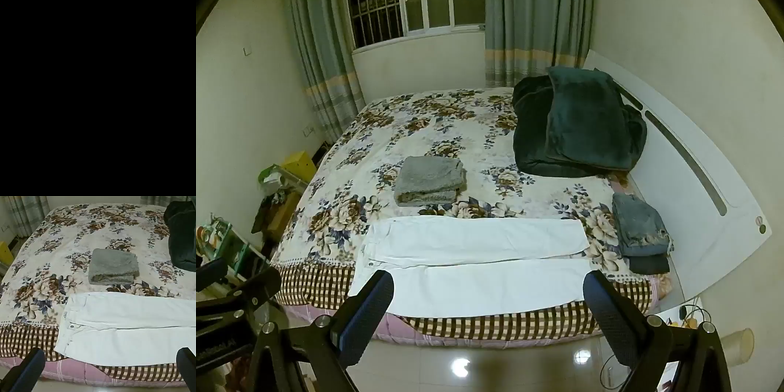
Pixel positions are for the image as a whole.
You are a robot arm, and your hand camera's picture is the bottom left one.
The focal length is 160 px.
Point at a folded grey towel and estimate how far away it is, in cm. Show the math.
Pixel: (114, 266)
Edges: (88, 266), (138, 267)
Size in the image = sqrt((138 - 88)^2 + (267 - 266)^2) = 50 px
Real size: about 29.8 cm
Distance from the camera = focal length * real size / size in the image = 160 * 29.8 / 50 = 95.4 cm
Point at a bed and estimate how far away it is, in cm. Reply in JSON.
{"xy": [98, 228], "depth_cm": 132.2}
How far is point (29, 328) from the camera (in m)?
0.796
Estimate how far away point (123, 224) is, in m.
1.355
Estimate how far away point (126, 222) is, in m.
1.370
